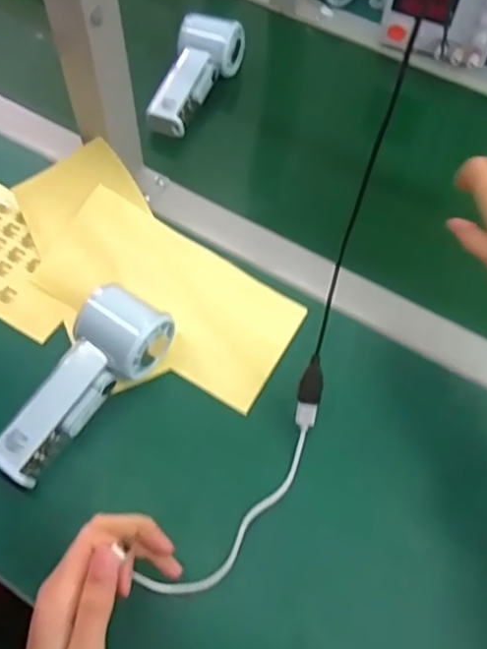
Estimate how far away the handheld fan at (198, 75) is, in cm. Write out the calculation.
Opposite edges: (221, 17), (173, 138)
True size ≈ 13.9 cm
Apparent size = √((221 − 173)² + (138 − 17)²) = 130 px
Focal length ≈ 600 px
Distance = focal length × true size ÷ apparent size = 600 × 13.9 ÷ 130 = 64.2 cm
